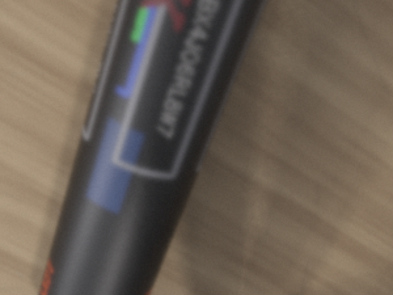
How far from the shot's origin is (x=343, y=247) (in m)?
0.097

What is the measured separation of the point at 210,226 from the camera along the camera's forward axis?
9.4 cm

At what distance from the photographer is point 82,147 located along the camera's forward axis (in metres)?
0.071

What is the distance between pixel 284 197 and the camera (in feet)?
0.302

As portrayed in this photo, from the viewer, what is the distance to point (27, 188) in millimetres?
89

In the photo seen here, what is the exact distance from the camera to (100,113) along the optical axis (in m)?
0.067

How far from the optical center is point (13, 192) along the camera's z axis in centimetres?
8.9

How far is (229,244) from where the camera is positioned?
96mm

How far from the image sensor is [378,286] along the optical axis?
0.335 feet
